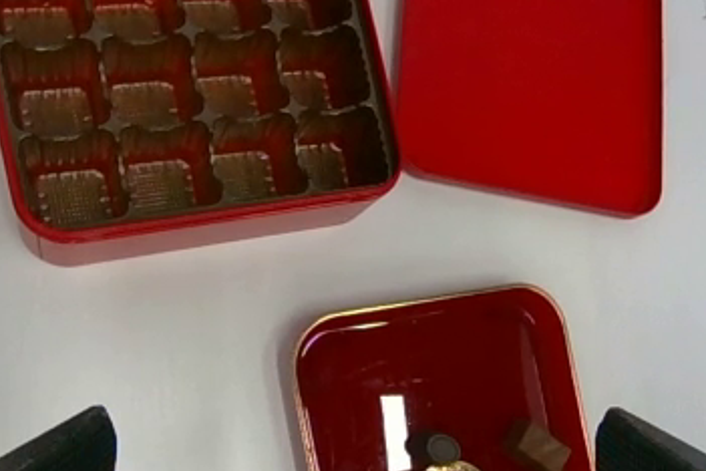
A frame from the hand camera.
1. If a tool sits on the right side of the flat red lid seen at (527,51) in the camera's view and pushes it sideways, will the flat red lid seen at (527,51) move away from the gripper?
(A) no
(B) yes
A
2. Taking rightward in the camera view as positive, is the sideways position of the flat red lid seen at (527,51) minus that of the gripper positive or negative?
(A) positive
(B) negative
A
